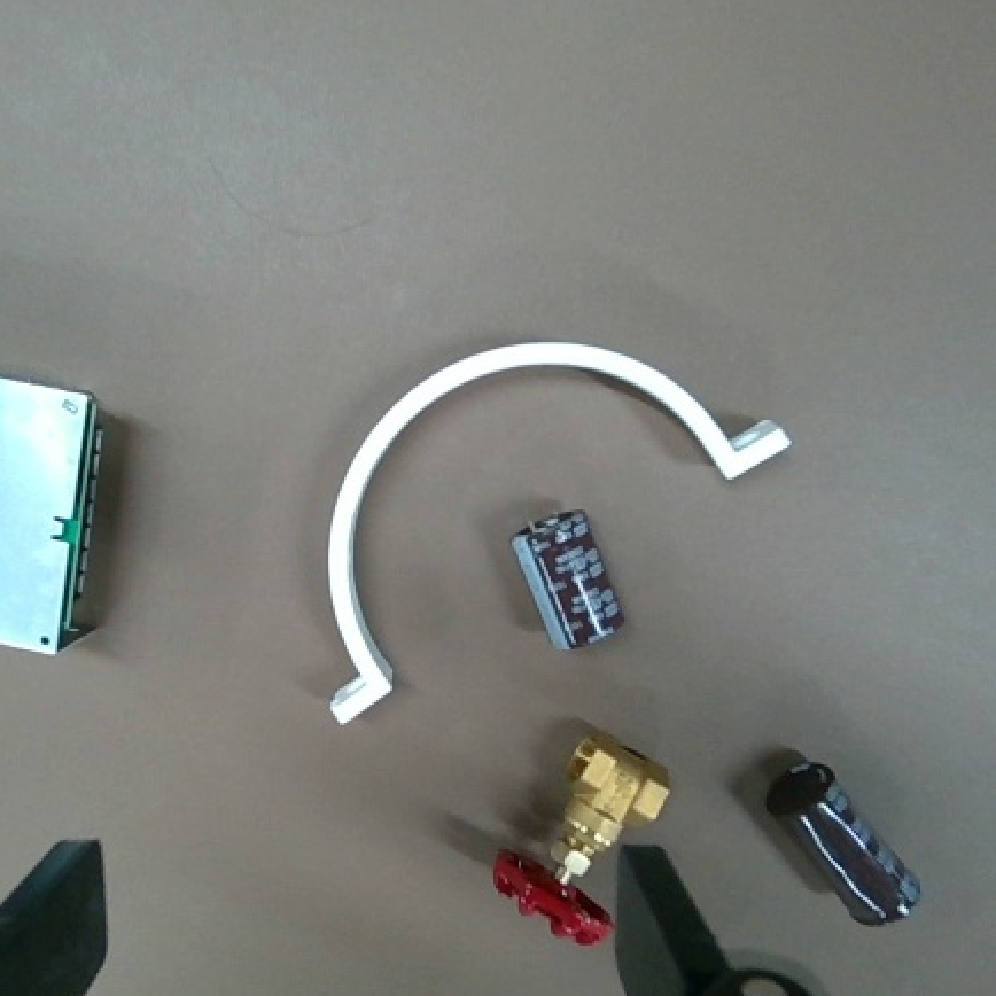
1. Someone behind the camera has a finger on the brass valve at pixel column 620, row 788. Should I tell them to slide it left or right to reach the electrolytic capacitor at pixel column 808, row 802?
right
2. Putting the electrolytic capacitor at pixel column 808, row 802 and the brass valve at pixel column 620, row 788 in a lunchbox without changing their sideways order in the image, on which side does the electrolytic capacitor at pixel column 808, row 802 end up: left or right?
right
